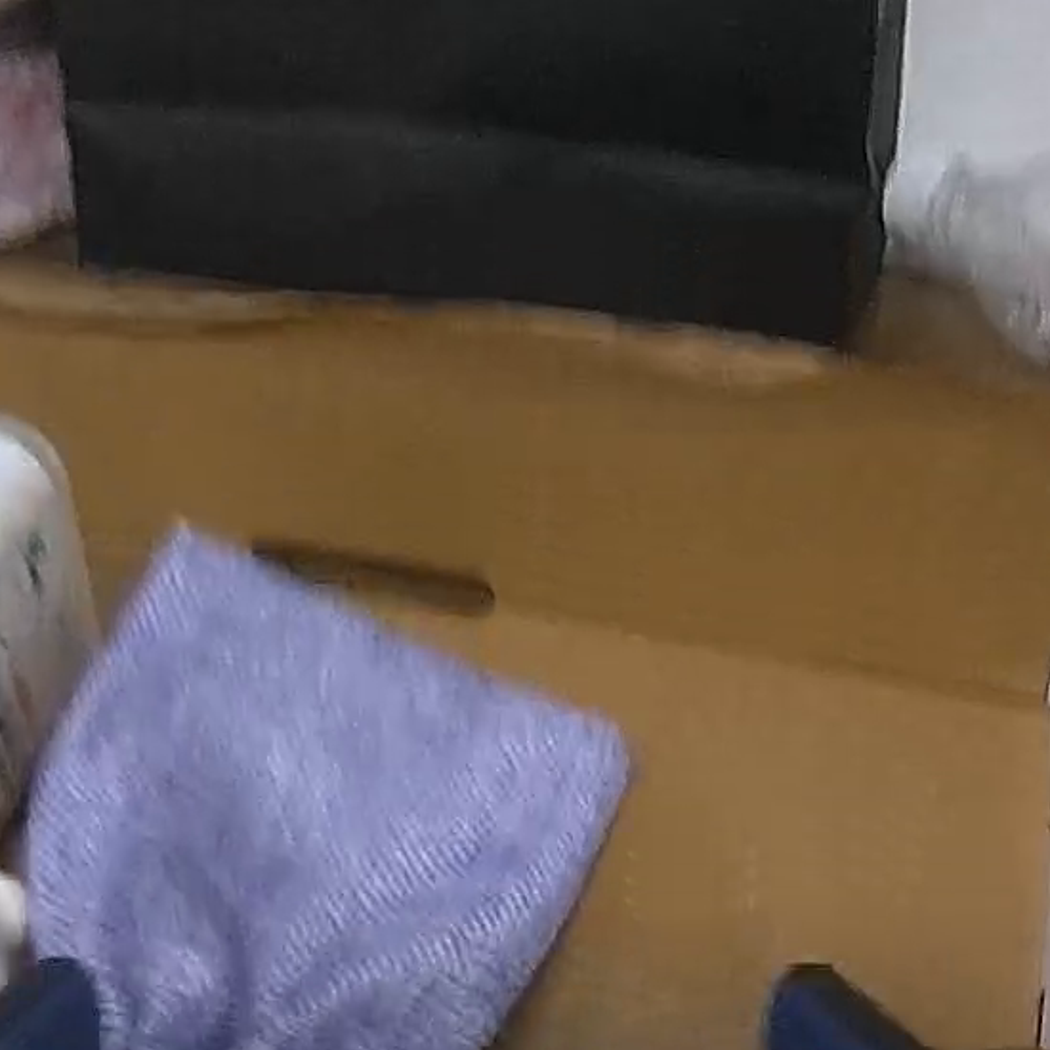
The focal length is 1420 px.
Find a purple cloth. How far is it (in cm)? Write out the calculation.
Location: (314, 846)
Endpoints: (28, 841), (479, 1049)
Apparent size = sqrt((479 - 28)^2 + (1049 - 841)^2) = 497 px
Actual size: about 7.9 cm
Depth = focal length * actual size / apparent size = 1420 * 7.9 / 497 = 22.6 cm
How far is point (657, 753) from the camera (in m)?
0.28
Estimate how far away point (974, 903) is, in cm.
24.4
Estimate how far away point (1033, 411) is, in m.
0.24
